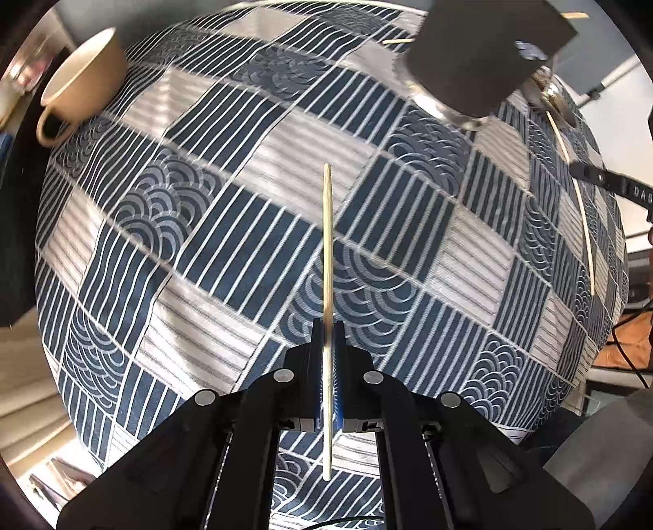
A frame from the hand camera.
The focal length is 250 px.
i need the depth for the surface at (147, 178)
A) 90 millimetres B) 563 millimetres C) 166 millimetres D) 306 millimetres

C) 166 millimetres

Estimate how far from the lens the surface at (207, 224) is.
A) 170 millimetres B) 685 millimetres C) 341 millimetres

A) 170 millimetres

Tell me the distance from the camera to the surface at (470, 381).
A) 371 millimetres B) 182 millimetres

B) 182 millimetres

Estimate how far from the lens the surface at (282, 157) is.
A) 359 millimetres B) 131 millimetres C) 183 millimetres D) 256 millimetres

C) 183 millimetres

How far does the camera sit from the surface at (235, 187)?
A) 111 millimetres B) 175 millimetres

B) 175 millimetres

